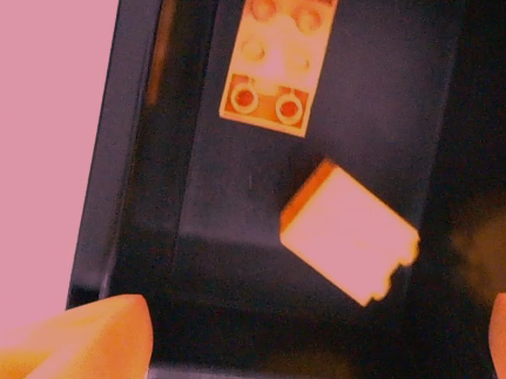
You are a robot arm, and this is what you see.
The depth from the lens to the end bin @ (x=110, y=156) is 10.8 cm.
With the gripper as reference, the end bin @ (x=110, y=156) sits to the left.
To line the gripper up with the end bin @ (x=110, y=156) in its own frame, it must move 2.3 cm up.
